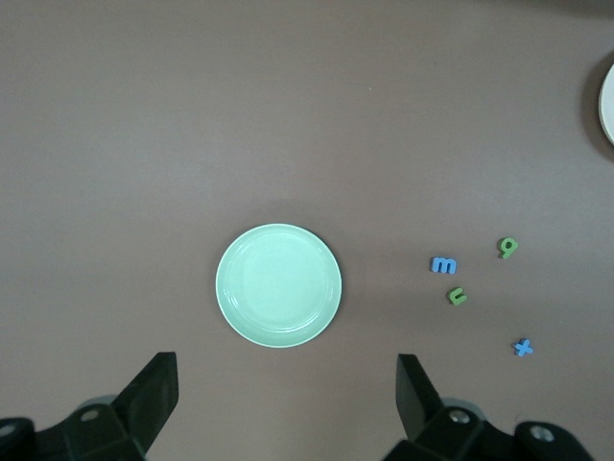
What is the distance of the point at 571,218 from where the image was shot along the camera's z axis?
601mm

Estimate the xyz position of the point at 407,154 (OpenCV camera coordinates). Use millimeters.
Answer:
(156, -129, 596)

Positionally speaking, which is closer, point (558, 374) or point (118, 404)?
point (118, 404)

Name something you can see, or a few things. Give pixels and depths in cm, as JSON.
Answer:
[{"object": "green plate", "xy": [279, 284], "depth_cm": 60.9}]

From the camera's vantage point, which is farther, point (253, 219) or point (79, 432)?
point (253, 219)

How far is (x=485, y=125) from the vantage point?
592 millimetres

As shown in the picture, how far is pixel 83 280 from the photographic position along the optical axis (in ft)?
2.024

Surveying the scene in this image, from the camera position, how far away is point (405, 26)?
0.582 meters

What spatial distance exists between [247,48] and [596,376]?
78.7cm

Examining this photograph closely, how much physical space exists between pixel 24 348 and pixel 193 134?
1.517 ft

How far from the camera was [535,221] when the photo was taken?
60.2 centimetres

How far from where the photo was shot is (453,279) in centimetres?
61.0

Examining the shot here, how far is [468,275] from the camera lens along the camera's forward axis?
610 mm

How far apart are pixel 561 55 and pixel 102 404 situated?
74.0 centimetres

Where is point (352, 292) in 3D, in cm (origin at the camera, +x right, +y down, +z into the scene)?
(7.0, 9.5, 61.3)

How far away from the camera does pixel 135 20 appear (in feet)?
1.920

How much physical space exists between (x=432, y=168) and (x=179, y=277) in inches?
17.67
